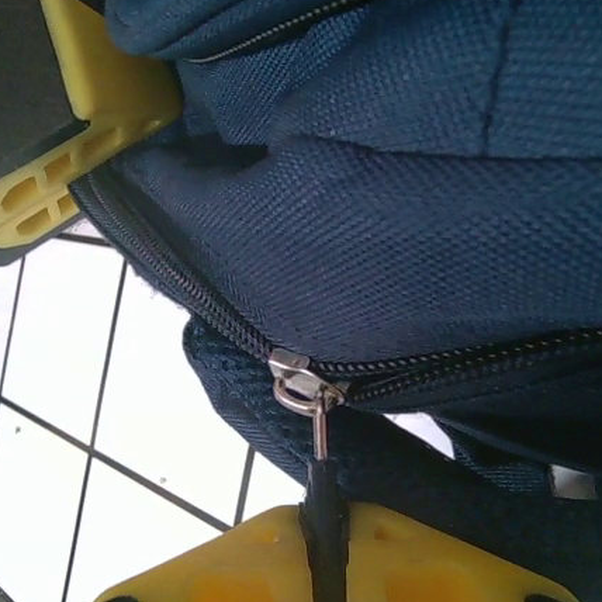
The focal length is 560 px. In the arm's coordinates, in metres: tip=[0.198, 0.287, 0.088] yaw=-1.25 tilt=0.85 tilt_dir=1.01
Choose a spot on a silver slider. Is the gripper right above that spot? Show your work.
Silver slider: pixel (294, 384)
Where the gripper would land: (493, 488)
Offset right in the picture ≈ -0.005 m
Offset up in the picture ≈ 0.026 m
Picture right, in the arm's axes = (cos(yaw), sin(yaw)) = (cos(-1.25), sin(-1.25)) = (0.315, -0.949)
Picture up, in the arm's axes = (-sin(yaw), cos(yaw)) = (0.949, 0.315)
Move = offset right × picture right + offset up × picture up = -0.005 × (0.315, -0.949) + 0.026 × (0.949, 0.315) = (0.023, 0.013) m
Target = tip + move = (0.198, 0.287) + (0.023, 0.013) = (0.221, 0.300) m
Distance to move = √(0.023² + 0.013²) = 0.026 m
Lined up (within 0.02 m)? 0.026 ≥ 0.02, so no
